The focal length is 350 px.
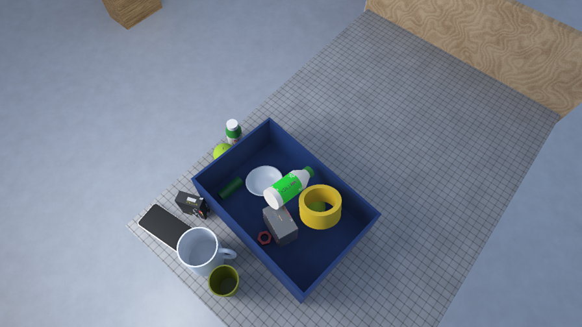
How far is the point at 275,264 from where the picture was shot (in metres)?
0.76

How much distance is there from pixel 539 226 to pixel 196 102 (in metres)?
1.85

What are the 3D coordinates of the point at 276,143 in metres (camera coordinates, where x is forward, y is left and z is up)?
(1.004, 0.042, 0.057)

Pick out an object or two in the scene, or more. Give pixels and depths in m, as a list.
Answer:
- nut (261, 235): 0.892 m
- mug (201, 251): 0.880 m
- box (280, 225): 0.828 m
- bottle (288, 187): 0.822 m

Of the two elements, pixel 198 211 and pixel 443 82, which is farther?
pixel 443 82

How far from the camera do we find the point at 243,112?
193.8 centimetres

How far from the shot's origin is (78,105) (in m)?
1.93

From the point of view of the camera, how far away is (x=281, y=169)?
0.99m

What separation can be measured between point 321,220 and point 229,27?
71.53 inches

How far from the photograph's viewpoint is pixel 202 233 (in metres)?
0.84

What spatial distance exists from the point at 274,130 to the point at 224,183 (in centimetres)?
20.1

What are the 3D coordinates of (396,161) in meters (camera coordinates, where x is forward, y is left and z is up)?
(1.018, -0.306, 0.005)

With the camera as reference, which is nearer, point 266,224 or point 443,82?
point 266,224

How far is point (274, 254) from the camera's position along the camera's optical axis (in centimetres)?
88.3

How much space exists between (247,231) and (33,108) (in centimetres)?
170.6

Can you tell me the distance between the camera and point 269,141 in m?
1.02

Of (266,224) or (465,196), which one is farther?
(465,196)

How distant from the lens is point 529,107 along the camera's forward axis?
112.3 centimetres
